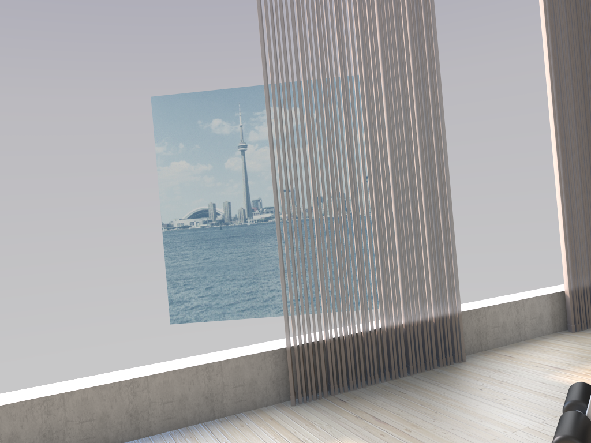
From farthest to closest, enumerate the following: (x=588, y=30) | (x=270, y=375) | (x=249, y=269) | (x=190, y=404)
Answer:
1. (x=249, y=269)
2. (x=588, y=30)
3. (x=270, y=375)
4. (x=190, y=404)

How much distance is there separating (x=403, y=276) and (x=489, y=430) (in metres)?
0.93

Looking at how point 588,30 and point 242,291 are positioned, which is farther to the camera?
point 242,291

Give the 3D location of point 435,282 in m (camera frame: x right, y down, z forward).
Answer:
(0.79, 0.35, 2.87)

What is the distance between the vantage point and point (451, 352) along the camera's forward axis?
2.87 m

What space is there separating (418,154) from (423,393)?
1.25 m

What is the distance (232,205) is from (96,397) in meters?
30.7

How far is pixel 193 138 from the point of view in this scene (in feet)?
107

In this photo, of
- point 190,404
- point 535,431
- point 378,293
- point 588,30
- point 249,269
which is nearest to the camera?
point 535,431

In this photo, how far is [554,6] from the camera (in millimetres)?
3374

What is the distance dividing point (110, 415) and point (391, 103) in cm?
204

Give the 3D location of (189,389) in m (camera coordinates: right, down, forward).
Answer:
(-0.48, 0.76, 2.30)

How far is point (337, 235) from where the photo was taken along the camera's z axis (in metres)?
2.58

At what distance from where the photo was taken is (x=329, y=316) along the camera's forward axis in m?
2.54

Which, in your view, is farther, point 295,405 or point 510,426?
point 295,405

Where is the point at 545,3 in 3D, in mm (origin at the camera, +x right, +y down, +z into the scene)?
(1630, -1423, 3334)

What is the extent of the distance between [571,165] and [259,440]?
268cm

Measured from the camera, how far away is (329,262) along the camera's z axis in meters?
2.55

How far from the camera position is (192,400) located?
90.6 inches

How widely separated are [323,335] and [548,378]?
112 cm

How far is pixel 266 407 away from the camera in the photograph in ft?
8.02

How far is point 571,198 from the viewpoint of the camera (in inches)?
133

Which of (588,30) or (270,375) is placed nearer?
(270,375)
